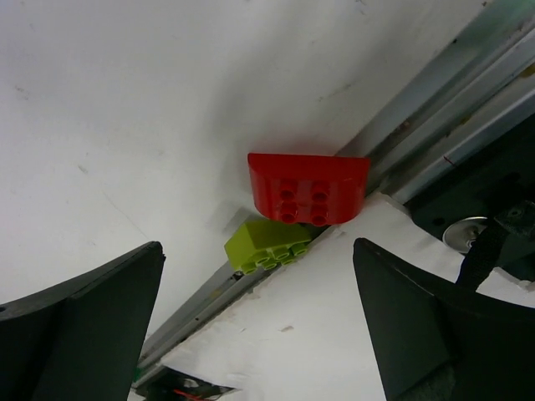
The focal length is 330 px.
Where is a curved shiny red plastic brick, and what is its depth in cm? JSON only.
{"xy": [298, 188], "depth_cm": 16.4}
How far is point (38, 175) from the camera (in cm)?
21.8
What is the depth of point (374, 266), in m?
0.117
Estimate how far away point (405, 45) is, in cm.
12.7
